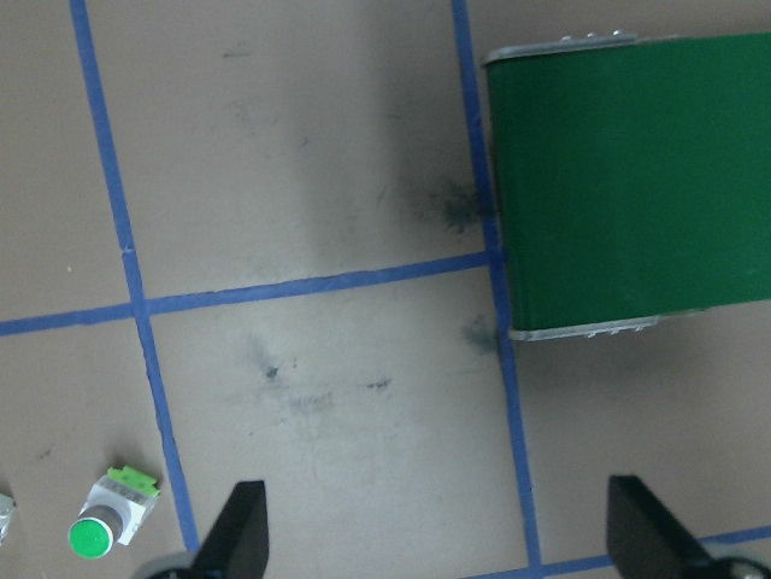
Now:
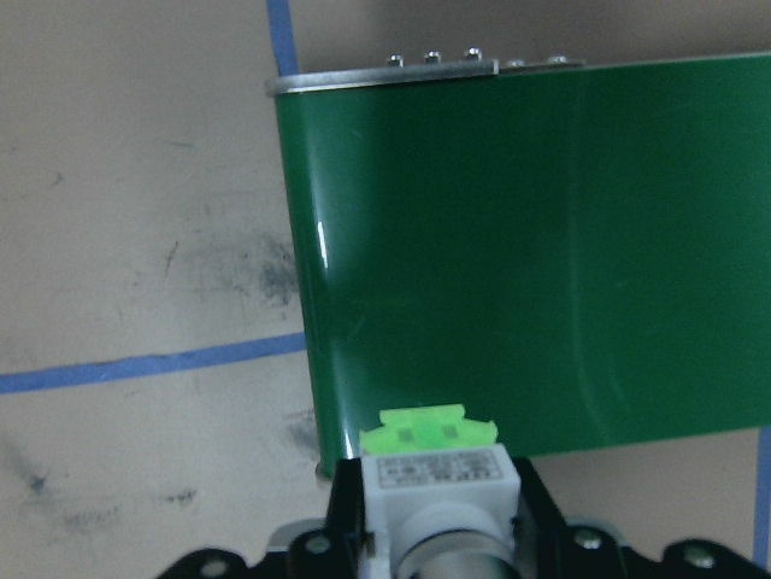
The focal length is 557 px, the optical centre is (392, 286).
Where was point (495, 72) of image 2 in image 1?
[634, 43]
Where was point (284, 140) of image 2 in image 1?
[496, 92]
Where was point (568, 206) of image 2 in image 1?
[684, 133]
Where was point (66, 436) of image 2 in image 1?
[298, 334]
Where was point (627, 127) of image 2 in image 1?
[722, 78]
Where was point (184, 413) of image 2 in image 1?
[384, 316]
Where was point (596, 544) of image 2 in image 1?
on the gripper
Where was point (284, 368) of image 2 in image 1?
[460, 281]
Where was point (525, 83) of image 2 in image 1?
[653, 51]
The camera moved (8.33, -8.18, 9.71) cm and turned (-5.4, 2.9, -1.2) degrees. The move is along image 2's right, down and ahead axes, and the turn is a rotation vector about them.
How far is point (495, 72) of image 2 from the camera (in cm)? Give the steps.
Same point in image 1: (634, 43)
Lens distortion: small
Without the rotation = (634, 43) rotated by (5.4, -2.9, 1.2) degrees = (617, -11)
Parallax in x = 617 - 495 = 122 px
Pixels from centre = 617 - 392 = 225 px
Depth = (focal length * move right - pixels from centre * move ahead) / parallax = (557 * 8.33 - 225 * 9.71) / 122 = (4639.81 - 2184.75) / 122 = 2455.06 / 122 = 20.1 cm
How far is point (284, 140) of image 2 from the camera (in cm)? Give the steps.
Same point in image 1: (496, 92)
Lens distortion: small
Without the rotation = (496, 92) rotated by (5.4, -2.9, 1.2) degrees = (475, 35)
Parallax in x = 475 - 284 = 191 px
Pixels from centre = 475 - 392 = 83 px
Depth = (focal length * move right - pixels from centre * move ahead) / parallax = (557 * 8.33 - 83 * 9.71) / 191 = (4639.81 - 805.93) / 191 = 3833.88 / 191 = 20.1 cm
